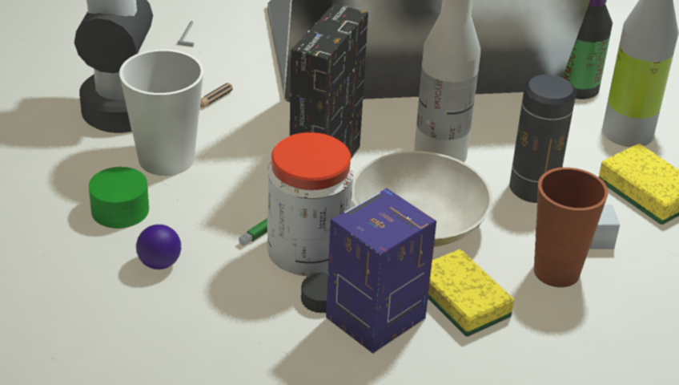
### What is the depth value of the sponge at [644, 182]?
1.34 m

### What is the depth value of the jar at [306, 200]?
1.17 m

### What is the depth value of the bowl at [430, 189]?
1.34 m

### What is the depth value of the box at [379, 269]?
1.10 m

### What is the depth value of the point at [617, 3]?
1.70 m

### What is the depth value of the point at [106, 14]?
1.34 m

### How far is it from the bowl at [430, 189] over to the point at [336, 18]?
0.21 m

### How far is the point at [342, 358] from me, looking through this camera?
1.15 m

